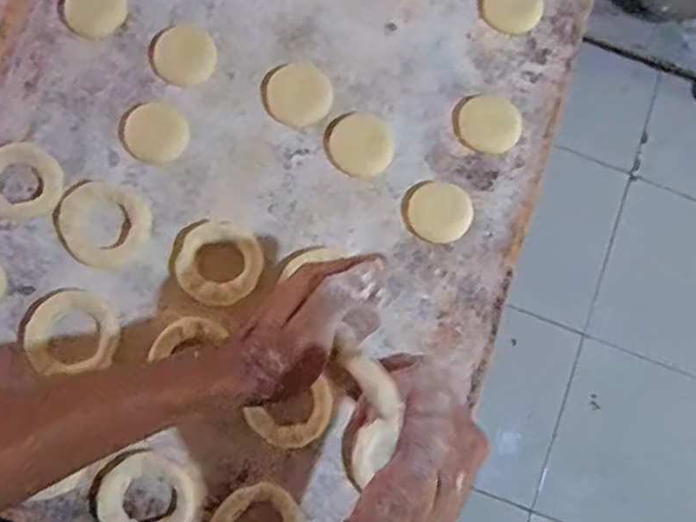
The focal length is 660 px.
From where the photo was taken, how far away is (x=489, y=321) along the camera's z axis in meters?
0.495

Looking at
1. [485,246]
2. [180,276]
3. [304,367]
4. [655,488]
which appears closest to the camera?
[304,367]

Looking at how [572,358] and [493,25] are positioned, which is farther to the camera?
[572,358]

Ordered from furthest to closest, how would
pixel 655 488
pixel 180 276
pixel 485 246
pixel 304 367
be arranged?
1. pixel 655 488
2. pixel 485 246
3. pixel 180 276
4. pixel 304 367

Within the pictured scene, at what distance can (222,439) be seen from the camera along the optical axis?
1.492ft

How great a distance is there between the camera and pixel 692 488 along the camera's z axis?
141.9 centimetres

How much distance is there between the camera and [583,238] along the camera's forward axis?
5.064 feet

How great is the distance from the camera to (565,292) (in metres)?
1.501

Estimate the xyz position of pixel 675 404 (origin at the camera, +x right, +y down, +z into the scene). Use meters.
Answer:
(0.687, 0.303, 1.435)

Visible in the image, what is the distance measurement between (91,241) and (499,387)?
1.131m

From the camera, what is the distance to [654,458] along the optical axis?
142.3cm

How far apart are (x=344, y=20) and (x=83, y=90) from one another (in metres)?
0.211

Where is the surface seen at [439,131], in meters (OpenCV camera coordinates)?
(0.071, -0.101, 0.521)

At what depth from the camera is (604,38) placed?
160.8 cm

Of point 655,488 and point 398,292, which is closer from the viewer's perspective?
point 398,292

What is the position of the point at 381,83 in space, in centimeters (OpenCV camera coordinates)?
(2.6, -13.9, 52.0)

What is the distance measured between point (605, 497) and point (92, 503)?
4.034ft

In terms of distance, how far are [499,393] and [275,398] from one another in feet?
3.705

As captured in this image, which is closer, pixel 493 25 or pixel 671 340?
pixel 493 25

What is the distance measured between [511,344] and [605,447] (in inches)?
11.11

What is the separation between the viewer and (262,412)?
1.474ft

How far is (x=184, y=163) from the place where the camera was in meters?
0.490

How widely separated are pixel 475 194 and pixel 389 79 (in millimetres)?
112
